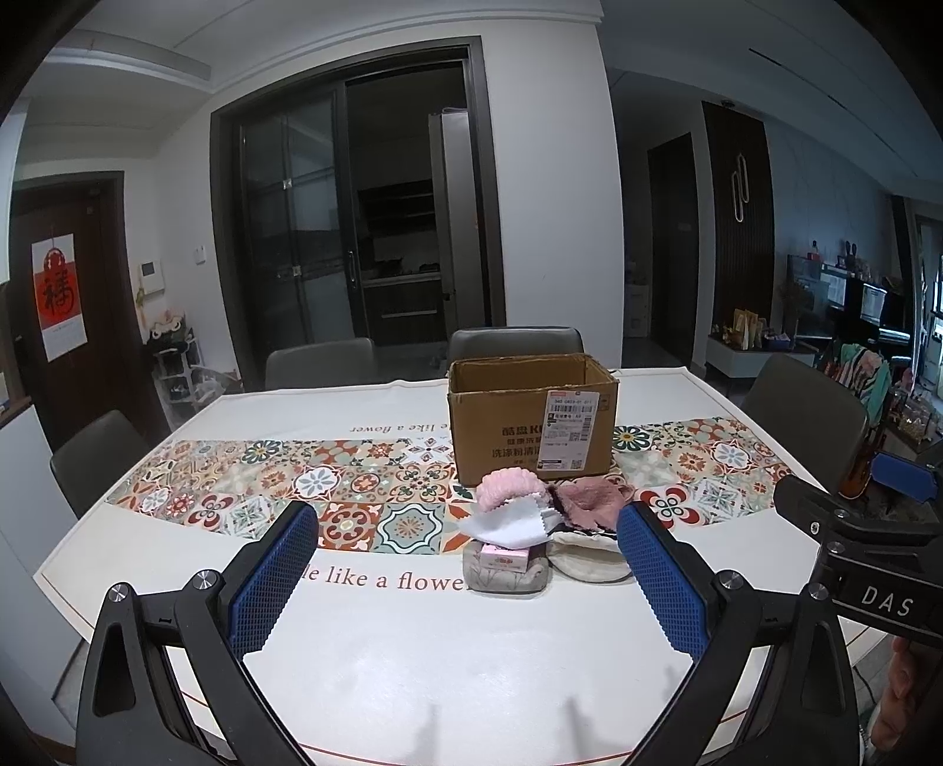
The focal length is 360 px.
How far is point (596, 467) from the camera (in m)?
0.513
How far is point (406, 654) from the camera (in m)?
0.287
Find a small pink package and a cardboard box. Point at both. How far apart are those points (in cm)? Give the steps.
Small pink package: pixel (493, 557), depth: about 36.1 cm
Cardboard box: pixel (502, 402), depth: about 46.7 cm
Difference in the image plane: about 16.5 cm
Depth difference = 46.7 - 36.1 = 10.6 cm
Total distance = sqrt(difference in the image plane^2 + depth difference^2) = sqrt(16.5^2 + 10.6^2) = 19.6 cm
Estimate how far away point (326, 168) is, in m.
1.478
